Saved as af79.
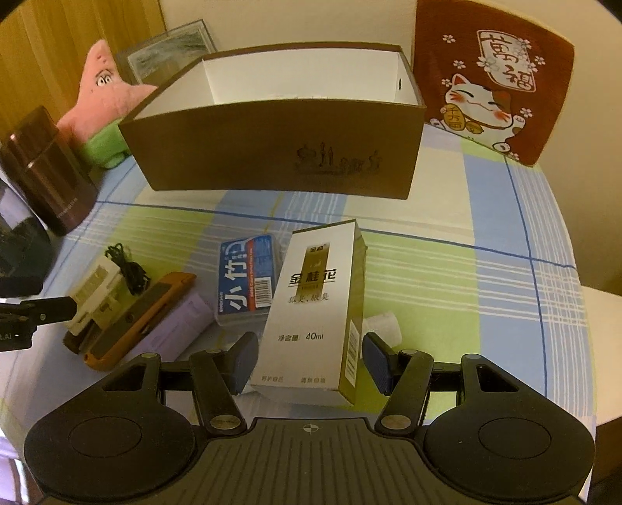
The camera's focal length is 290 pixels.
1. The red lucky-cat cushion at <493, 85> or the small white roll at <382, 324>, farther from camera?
red lucky-cat cushion
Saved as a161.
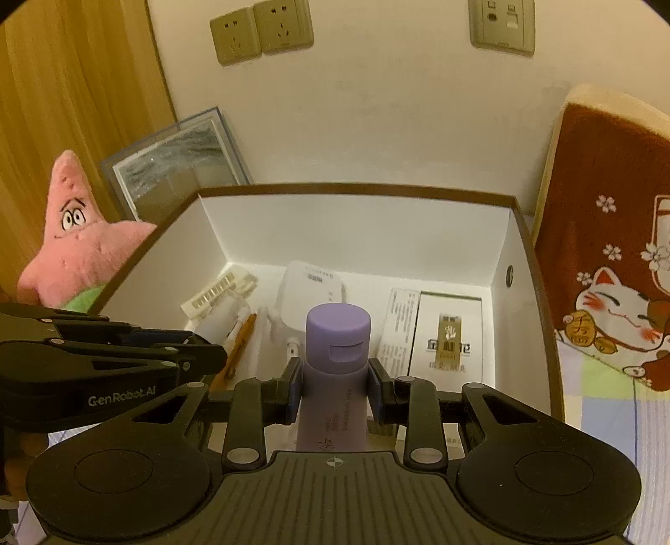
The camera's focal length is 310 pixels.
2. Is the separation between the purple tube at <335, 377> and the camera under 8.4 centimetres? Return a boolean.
false
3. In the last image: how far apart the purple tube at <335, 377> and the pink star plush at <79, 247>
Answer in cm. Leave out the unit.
34.5
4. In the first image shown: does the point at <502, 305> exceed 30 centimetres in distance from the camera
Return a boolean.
false
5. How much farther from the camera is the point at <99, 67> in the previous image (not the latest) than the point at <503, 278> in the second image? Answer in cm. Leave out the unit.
5.0
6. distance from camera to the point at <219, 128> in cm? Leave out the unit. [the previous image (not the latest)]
25.9
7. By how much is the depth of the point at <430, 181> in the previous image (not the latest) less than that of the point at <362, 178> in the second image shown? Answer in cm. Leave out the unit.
14.8
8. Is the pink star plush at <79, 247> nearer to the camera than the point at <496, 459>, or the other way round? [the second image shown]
point at <496, 459>
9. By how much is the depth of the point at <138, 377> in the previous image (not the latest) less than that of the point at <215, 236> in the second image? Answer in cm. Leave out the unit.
29.6
